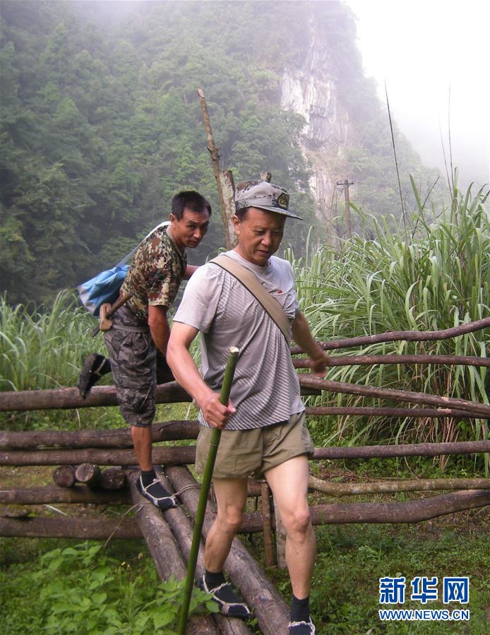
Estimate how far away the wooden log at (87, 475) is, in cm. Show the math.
Edge pixels: (74, 474), (100, 474)
True size ≈ 15.1 cm
Apparent size = 100 - 74 = 26 px
Focal length ≈ 650 px
Depth = focal length × true size / apparent size = 650 × 15.1 / 26 = 377.5 cm
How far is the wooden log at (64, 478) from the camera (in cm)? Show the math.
Edge pixels: (52, 477), (75, 477)
True size ≈ 13.6 cm
Apparent size = 75 - 52 = 23 px
Depth = focal length × true size / apparent size = 650 × 13.6 / 23 = 384.3 cm
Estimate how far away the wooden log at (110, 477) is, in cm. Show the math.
Edge pixels: (99, 479), (125, 479)
True size ≈ 15.8 cm
Apparent size = 125 - 99 = 26 px
Depth = focal length × true size / apparent size = 650 × 15.8 / 26 = 395.0 cm
